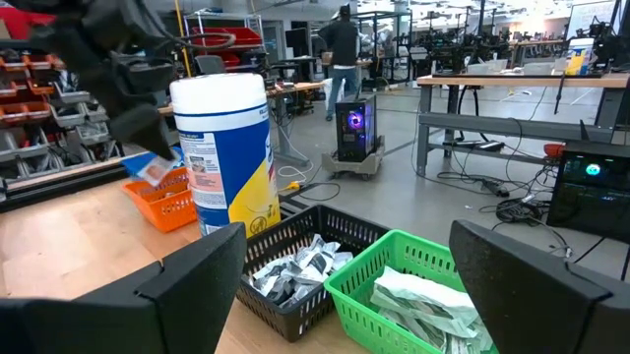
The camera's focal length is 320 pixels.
<question>How much more forward travel do the fingers need to be level with the orange bin seen at column 164, row 205? No need to be exact.</question>
<answer>301 millimeters</answer>
<question>For the orange bin seen at column 164, row 205, what's the left/right correction for the gripper? No need to be exact.</question>
<answer>221 millimeters to the left</answer>
<question>How much do the fingers need to go left or right to get in line with the green bin seen at column 411, row 255? No need to be exact.</question>
<answer>84 millimeters to the right</answer>
